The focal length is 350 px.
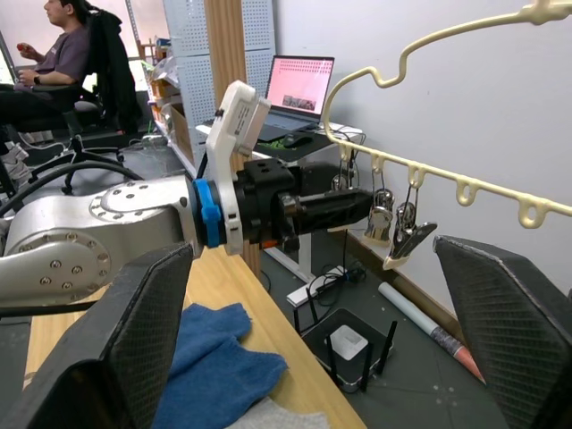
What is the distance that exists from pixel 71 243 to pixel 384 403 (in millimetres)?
1026

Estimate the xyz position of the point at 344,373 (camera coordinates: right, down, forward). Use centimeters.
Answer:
(17.2, 47.0, 101.7)

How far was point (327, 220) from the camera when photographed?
0.257m

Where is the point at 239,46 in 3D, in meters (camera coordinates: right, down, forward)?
(-0.061, -0.220, 0.459)

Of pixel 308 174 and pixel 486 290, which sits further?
pixel 308 174

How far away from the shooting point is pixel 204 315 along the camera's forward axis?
0.439 metres

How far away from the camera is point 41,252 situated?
0.195 metres

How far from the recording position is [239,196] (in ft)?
0.790

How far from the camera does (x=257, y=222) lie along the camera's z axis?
24.6 cm

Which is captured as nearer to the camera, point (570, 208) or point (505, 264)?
point (505, 264)

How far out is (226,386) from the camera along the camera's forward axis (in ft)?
1.159

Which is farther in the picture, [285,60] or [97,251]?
[285,60]

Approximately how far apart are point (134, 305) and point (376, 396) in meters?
1.104

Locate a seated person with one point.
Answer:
[63,54]

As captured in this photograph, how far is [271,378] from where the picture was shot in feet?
1.140

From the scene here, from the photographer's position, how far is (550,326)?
0.205 feet

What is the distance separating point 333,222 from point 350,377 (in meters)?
0.892

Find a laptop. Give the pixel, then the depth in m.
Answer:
(299, 84), 1.371 m

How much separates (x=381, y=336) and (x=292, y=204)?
1.017 meters
